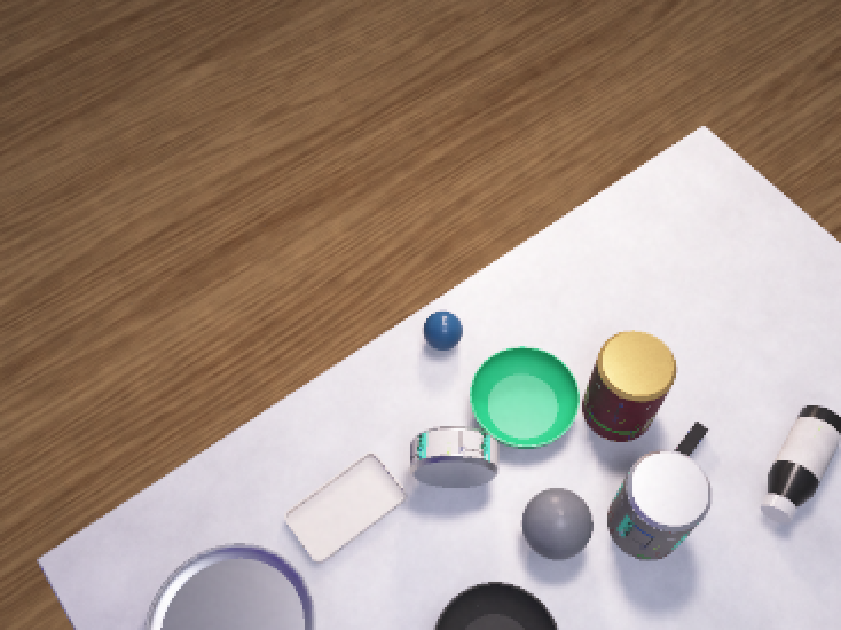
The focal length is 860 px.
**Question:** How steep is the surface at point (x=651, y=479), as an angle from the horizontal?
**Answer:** 0°.

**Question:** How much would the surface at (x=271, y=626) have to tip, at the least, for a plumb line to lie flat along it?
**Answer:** 90°.

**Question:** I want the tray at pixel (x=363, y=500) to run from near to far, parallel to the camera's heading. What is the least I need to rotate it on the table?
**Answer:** 55°.

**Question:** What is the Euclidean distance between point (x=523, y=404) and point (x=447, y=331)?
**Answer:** 0.109 metres.

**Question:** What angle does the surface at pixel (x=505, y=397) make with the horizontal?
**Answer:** 1°.

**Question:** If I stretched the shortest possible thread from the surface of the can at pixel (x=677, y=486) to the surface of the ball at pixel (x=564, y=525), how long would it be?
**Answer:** 0.020 metres.

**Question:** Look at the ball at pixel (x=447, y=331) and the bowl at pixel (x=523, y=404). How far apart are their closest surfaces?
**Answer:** 0.039 metres.

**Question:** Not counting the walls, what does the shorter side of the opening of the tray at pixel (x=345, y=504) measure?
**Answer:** 0.058 metres.

